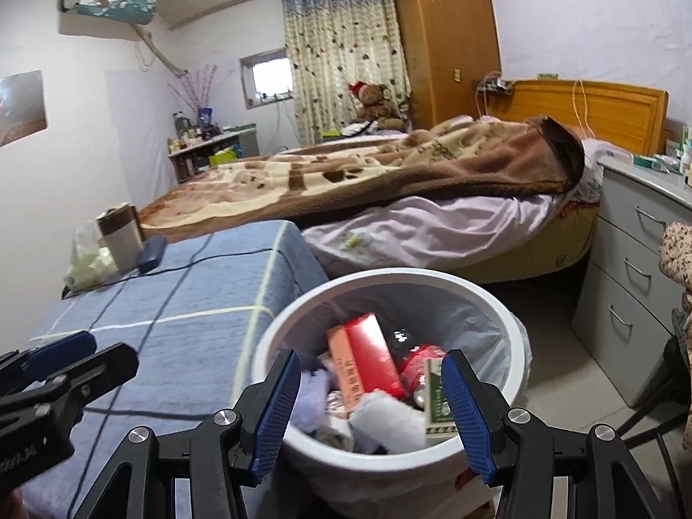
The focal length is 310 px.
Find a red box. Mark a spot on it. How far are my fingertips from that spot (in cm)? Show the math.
Where the fingertips would meet: at (369, 366), depth ≈ 12.9 cm
Red box: at (362, 358), depth ≈ 30.7 cm
Forward = object depth − fingertip depth = 30.7 − 12.9 = 17.8 cm
Right of the fingertips ≈ -0.6 cm
Down from the fingertips ≈ 4.2 cm
Total distance = √(forward² + right² + down²) = √(17.8² + (-0.6)² + 4.2²) = 18.3 cm
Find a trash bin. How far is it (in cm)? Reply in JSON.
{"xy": [415, 494], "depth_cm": 18.0}
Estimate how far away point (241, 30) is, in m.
1.943
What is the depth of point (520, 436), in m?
0.066
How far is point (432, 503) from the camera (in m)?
0.182
